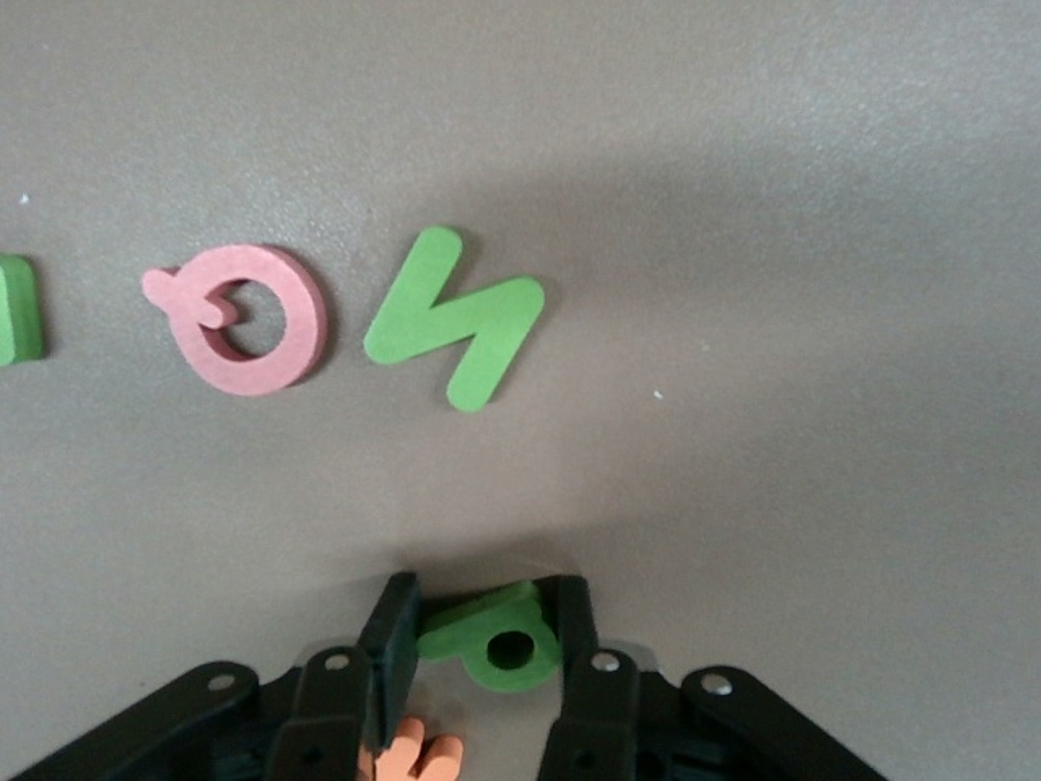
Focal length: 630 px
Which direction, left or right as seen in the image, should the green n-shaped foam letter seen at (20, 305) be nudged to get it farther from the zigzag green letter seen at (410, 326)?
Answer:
left
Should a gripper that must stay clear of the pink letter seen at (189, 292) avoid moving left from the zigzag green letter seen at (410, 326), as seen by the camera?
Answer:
yes
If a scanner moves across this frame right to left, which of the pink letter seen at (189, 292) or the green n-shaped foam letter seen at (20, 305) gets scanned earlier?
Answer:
the pink letter
